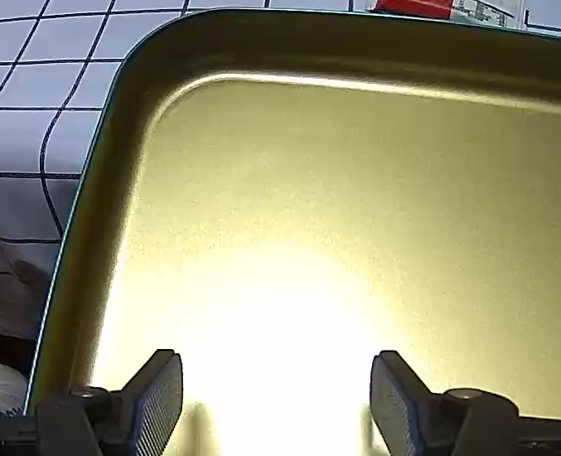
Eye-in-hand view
Looking through the camera, point x=202, y=346 is about 19.8cm away.
Point x=539, y=211 lies at a distance from point x=303, y=380 of about 10.7cm.
Point x=303, y=380 lies at roughly 19.2cm from the camera.
Relative to the camera, point x=224, y=375 sits at a depth of 19.4cm.
Taking depth into account, point x=63, y=305 and point x=202, y=218 are 6.0cm apart.
Point x=202, y=218 lies at roughly 21.9cm from the camera.
For point x=21, y=223 versus point x=539, y=211, closer to the camera is point x=539, y=211.
